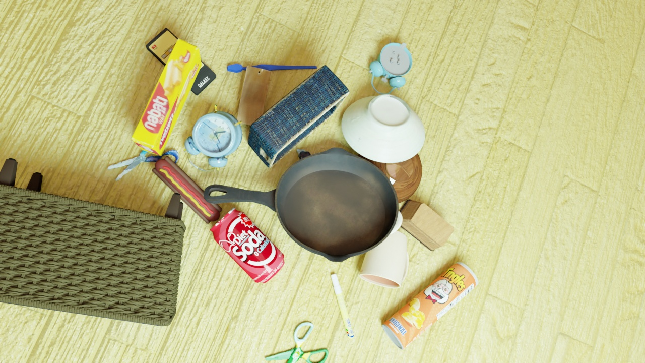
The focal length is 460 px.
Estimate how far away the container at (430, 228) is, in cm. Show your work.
Edge pixels: (402, 206), (446, 241)
Real size parallel to the image plane ≈ 11.8 cm
Size in pixels = √((446 − 402)² + (241 − 206)²) = 56 px
Depth = focal length × real size ÷ size in pixels = 460 × 11.8 ÷ 56 = 96.9 cm
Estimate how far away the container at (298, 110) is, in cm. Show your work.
Edge pixels: (254, 152), (339, 79)
Real size parallel to the image plane ≈ 21.3 cm
Size in pixels = √((339 − 254)² + (152 − 79)²) = 112 px
Depth = focal length × real size ÷ size in pixels = 460 × 21.3 ÷ 112 = 87.5 cm
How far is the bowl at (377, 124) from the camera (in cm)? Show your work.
Edge pixels: (341, 128), (424, 128)
Real size parallel to the image plane ≈ 16.9 cm
Size in pixels = 424 − 341 = 83 px
Depth = focal length × real size ÷ size in pixels = 460 × 16.9 ÷ 83 = 93.7 cm
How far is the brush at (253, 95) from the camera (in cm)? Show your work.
Edge pixels: (259, 68), (247, 125)
Real size parallel to the image plane ≈ 11.6 cm
Size in pixels = √((259 − 247)² + (125 − 68)²) = 58 px
Depth = focal length × real size ÷ size in pixels = 460 × 11.6 ÷ 58 = 92.0 cm
